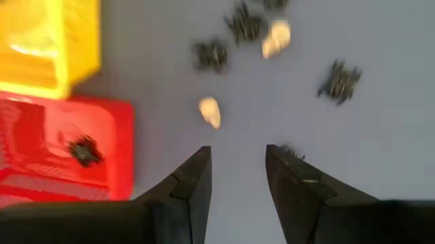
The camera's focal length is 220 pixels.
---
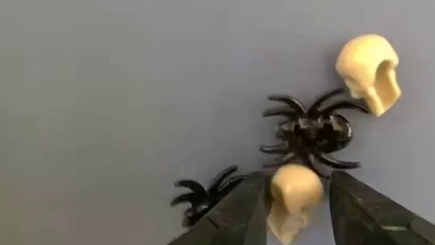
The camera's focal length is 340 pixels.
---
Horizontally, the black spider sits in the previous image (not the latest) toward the left.
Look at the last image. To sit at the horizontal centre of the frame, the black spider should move left.
